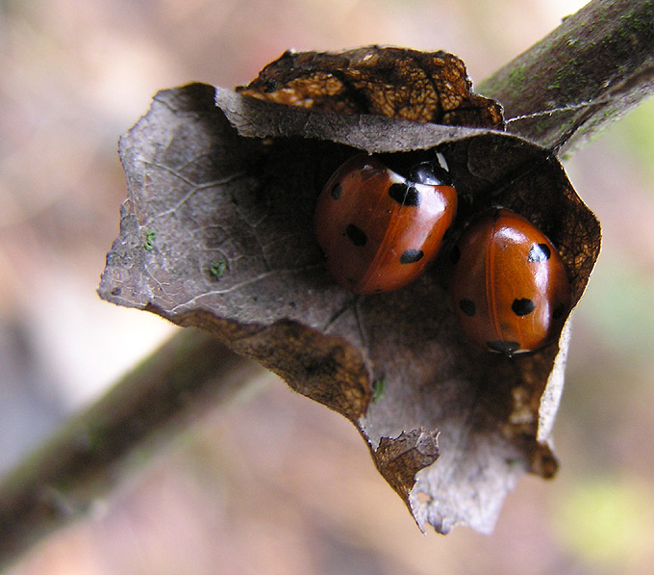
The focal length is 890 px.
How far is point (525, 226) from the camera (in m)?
0.043
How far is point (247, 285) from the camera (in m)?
0.039
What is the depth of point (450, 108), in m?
0.038
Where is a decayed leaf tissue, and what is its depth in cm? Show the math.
Pixel: (288, 293)
Opposite edges: (176, 89), (553, 474)
Apparent size = √((553 − 176)² + (474 − 89)²) = 539 px
Physical size ≈ 2.4 cm
Depth = focal length × physical size / apparent size = 890 × 2.4 / 539 = 4.0 cm
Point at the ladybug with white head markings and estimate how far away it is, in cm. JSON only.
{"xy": [383, 222], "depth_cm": 4.5}
